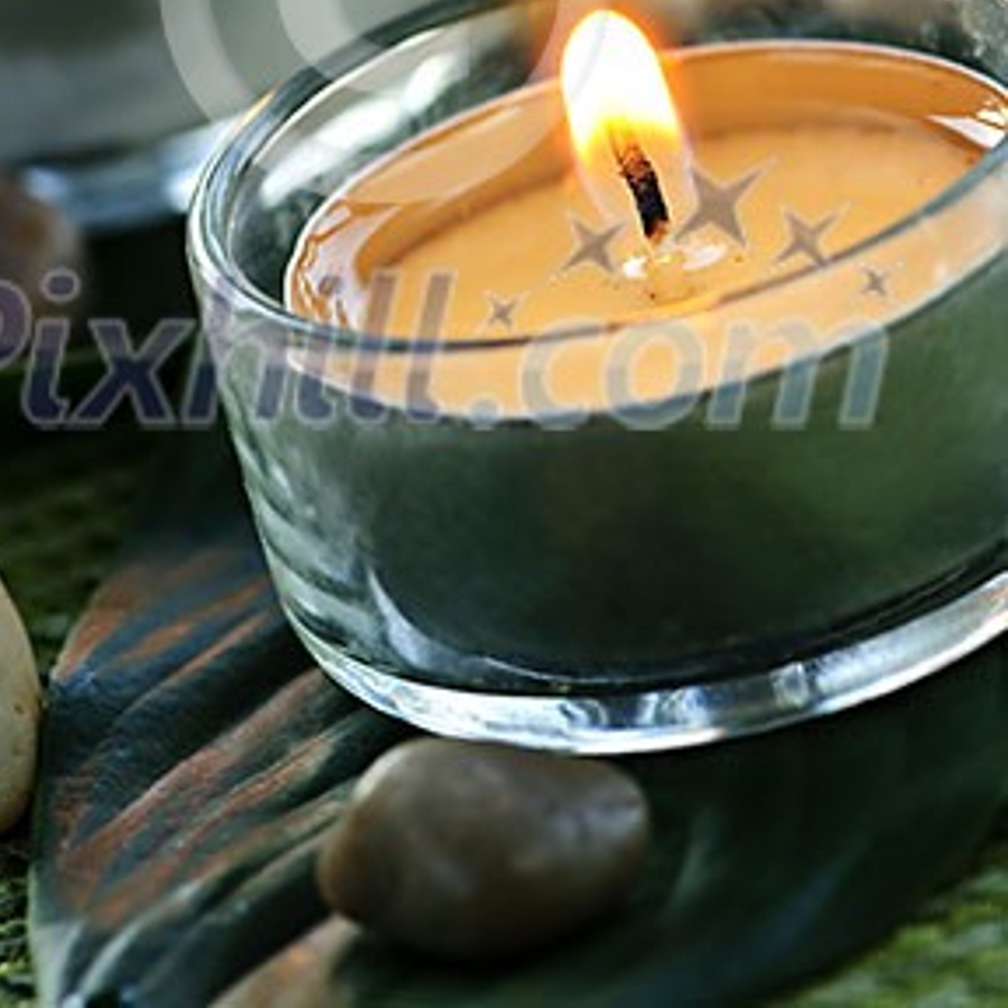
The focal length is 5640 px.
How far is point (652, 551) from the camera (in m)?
0.285
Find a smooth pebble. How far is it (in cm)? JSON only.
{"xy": [484, 848], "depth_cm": 27.6}
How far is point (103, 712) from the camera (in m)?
0.307
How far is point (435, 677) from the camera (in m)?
0.295
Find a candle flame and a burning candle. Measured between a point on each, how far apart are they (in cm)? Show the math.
Candle flame: pixel (624, 120), depth ~ 30.2 cm
Burning candle: pixel (659, 218), depth ~ 30.0 cm
Gap across the image ~ 0.6 cm
Depth gap = 30.2 - 30.0 = 0.2 cm
Distance = sqrt(gap across the image**2 + depth gap**2) = sqrt(0.6**2 + 0.2**2) = 0.6 cm
